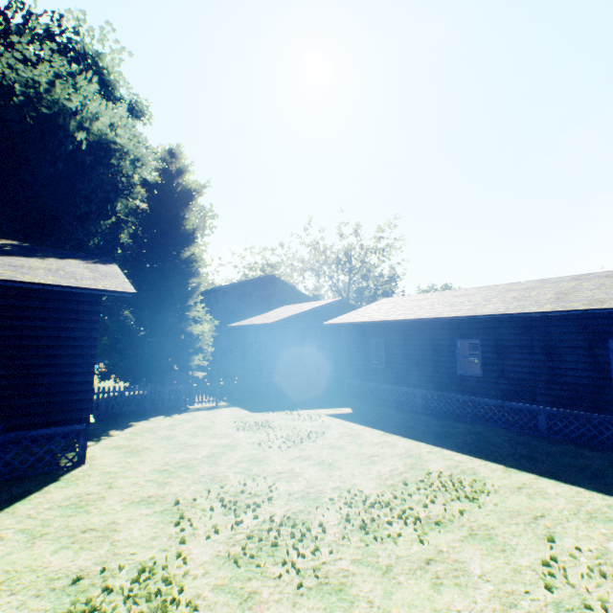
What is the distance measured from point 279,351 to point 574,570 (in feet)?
55.9

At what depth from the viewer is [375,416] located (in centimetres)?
1402

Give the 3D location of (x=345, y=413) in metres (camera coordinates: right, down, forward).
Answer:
(1.83, 5.05, 14.49)

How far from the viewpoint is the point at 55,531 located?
524cm

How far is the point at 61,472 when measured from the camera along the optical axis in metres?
7.52

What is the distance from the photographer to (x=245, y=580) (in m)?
4.22

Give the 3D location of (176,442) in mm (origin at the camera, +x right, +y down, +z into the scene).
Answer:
(-4175, 4391, 9859)

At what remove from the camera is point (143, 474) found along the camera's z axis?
7.50m

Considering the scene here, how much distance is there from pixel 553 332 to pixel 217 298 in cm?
2530

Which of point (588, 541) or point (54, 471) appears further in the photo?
point (54, 471)

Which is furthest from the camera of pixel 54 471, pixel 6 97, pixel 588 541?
pixel 6 97

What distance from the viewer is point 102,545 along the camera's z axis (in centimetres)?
489

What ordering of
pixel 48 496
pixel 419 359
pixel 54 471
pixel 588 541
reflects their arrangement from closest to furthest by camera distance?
pixel 588 541
pixel 48 496
pixel 54 471
pixel 419 359

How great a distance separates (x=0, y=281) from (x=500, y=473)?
12.5 meters

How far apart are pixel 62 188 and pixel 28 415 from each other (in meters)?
17.6

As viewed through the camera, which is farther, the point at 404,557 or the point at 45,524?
the point at 45,524

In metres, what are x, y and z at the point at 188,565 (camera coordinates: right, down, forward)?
(-1.73, 3.80, 4.49)

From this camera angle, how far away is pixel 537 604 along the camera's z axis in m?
3.92

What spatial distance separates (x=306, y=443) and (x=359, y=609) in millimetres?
6266

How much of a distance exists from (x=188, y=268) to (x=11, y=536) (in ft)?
52.0

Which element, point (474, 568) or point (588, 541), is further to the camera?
point (588, 541)

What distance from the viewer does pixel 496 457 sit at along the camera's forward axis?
29.8 ft

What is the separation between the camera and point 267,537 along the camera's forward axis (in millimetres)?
5156
